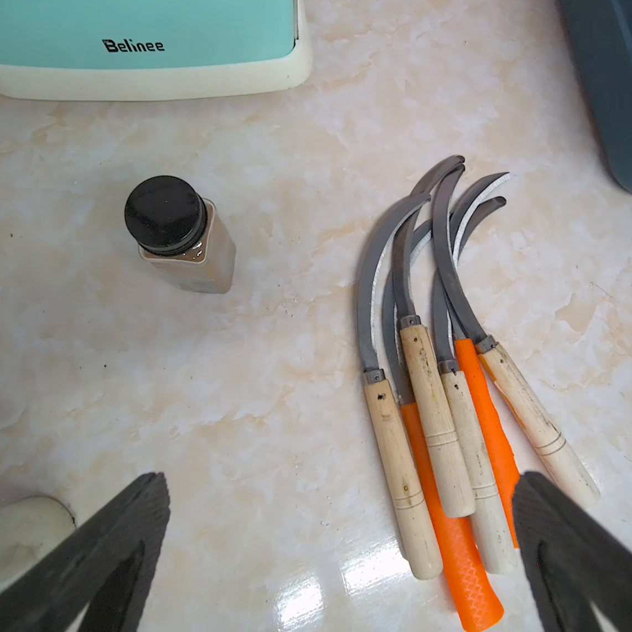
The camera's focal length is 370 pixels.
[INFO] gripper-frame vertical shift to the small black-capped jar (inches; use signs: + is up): 1
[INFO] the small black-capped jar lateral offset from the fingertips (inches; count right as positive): -4
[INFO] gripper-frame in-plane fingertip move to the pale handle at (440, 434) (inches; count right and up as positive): 3, -5
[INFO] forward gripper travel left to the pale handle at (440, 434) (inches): 5
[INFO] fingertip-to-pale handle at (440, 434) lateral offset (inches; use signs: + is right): 3
